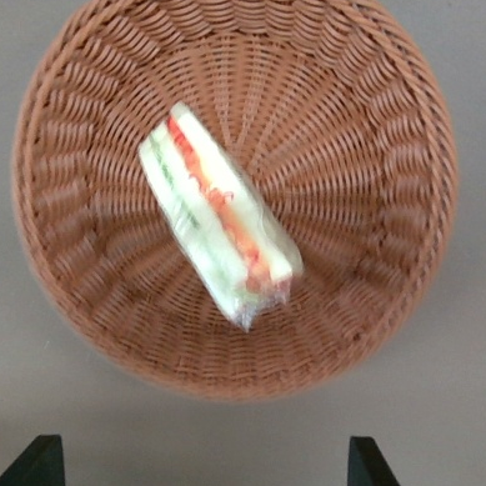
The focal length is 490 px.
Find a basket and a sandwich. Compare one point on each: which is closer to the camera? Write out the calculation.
Basket: at (54, 269), depth ≈ 34.3 cm
Sandwich: at (218, 219), depth ≈ 28.1 cm
Depths: 28.1 < 34.3
Closer: sandwich
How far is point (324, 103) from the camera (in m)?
0.340
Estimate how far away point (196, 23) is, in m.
0.316
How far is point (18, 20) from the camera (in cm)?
33.5
